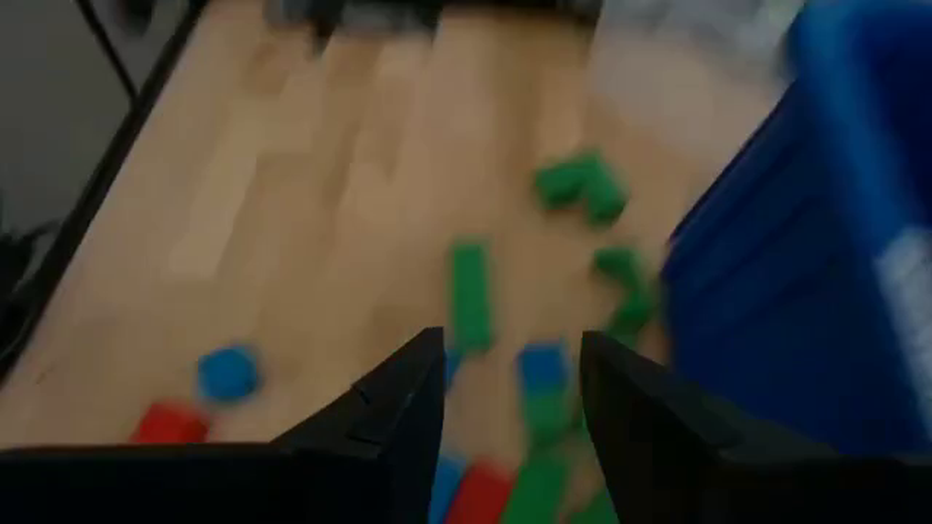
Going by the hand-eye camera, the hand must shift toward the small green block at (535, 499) down.
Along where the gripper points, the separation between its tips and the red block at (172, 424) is 147 mm.
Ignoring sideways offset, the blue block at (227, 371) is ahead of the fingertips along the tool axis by 173 mm.
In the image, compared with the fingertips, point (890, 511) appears lower.
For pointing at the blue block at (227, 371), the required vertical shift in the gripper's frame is down.
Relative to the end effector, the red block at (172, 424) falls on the left.
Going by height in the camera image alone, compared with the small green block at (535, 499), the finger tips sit higher.
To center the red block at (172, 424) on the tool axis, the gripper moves 200 mm left and 145 mm down.
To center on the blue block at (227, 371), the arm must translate left.
